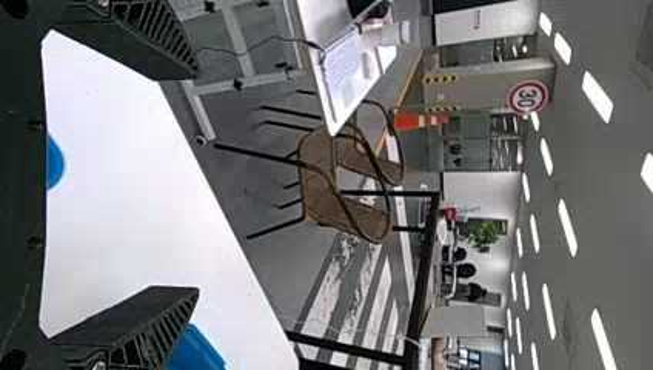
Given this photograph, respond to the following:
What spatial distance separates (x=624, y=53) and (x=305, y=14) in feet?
15.375

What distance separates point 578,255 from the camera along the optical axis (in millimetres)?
5390

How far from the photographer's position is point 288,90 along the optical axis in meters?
2.260

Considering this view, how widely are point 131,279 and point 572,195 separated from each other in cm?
702.7

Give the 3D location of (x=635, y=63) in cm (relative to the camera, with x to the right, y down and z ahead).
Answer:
(325.3, -126.5, 348.9)

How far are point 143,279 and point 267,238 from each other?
1618 millimetres

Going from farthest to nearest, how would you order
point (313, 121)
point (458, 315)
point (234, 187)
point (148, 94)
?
point (313, 121)
point (234, 187)
point (458, 315)
point (148, 94)

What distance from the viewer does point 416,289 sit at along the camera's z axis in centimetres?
153.8

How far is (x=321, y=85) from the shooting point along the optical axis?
1050 millimetres

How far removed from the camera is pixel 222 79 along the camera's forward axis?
5.431 feet

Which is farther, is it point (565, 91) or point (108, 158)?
point (565, 91)

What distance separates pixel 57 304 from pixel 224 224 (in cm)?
25.8

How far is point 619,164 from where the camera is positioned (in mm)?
3942

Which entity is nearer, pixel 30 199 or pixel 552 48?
pixel 30 199

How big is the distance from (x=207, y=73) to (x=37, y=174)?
164.1cm

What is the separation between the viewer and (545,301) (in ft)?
23.432

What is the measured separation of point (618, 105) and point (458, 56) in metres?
5.957

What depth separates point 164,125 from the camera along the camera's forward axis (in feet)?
1.496

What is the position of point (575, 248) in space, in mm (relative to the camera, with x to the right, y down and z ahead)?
(4180, 1100, 5555)

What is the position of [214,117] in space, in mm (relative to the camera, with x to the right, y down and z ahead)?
(-542, -318, 1608)

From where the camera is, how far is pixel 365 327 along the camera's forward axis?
3.894m

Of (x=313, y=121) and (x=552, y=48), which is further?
(x=552, y=48)

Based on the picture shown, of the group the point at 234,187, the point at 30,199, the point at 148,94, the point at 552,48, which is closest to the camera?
the point at 30,199
